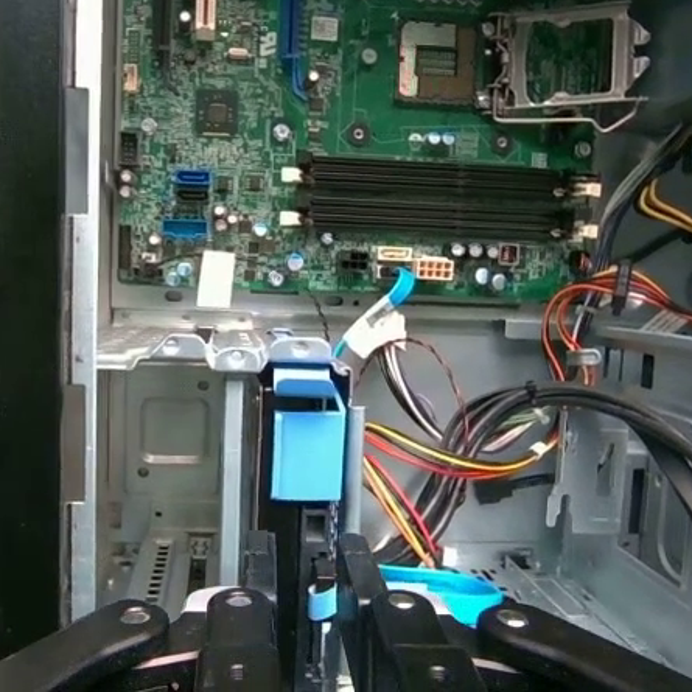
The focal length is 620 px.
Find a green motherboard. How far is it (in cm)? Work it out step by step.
Location: (314, 136)
Edges: (122, 115), (588, 125)
Size in the image = √((588 − 122)² + (125 − 115)²) = 466 px
Actual size ≈ 24.1 cm
Depth = focal length × actual size ÷ size in the image = 620 × 24.1 ÷ 466 = 32.1 cm
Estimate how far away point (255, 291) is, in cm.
32.1
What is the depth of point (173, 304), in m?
0.324
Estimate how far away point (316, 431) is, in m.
0.179
